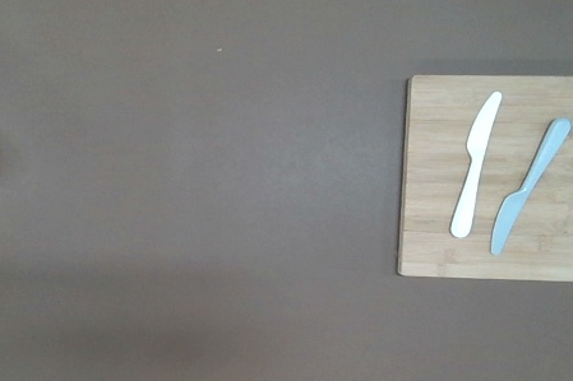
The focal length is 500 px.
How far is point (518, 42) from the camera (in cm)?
57.5
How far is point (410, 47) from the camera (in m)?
0.58
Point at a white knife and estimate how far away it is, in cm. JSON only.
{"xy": [484, 122], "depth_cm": 57.2}
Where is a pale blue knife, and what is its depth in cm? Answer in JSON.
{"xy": [557, 131], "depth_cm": 56.4}
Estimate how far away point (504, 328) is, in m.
0.61
